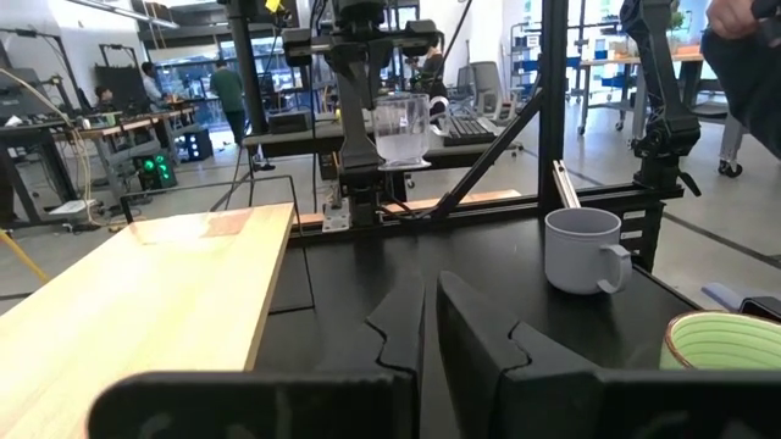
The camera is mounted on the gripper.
Which way must the camera pan, left or right, for the grey mug to arrive at the middle of the frame?
a) left
b) right

b

For a grab at the centre of this view, which way would the grab be too far relative to the grey mug, right or left?
a) right
b) left

b

